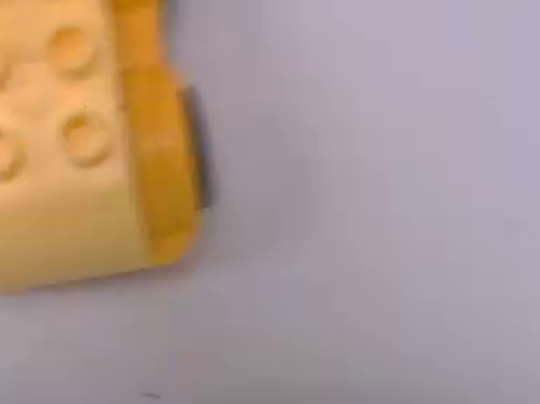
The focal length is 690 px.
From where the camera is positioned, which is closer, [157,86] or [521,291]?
[157,86]

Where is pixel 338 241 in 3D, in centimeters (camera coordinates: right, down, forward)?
(1.6, 0.9, 16.6)

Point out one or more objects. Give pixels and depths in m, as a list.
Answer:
- yellow car [32, 58]: 0.122 m

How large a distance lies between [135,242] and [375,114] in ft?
0.233

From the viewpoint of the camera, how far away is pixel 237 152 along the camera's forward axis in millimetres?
164

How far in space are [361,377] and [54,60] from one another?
0.099m

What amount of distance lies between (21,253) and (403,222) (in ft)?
0.294

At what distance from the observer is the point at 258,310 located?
0.161 meters

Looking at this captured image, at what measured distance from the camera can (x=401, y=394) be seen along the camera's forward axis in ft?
0.537

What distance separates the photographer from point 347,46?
0.563 feet

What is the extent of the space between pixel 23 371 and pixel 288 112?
0.087m

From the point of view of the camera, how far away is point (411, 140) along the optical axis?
171 millimetres

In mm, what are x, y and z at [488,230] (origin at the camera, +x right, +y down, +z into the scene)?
(51, 7, 172)

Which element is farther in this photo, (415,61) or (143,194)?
(415,61)

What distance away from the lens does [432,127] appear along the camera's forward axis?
0.566 ft

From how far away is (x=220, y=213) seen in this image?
16.2 cm

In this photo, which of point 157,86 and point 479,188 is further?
point 479,188

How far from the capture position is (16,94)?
0.392 feet
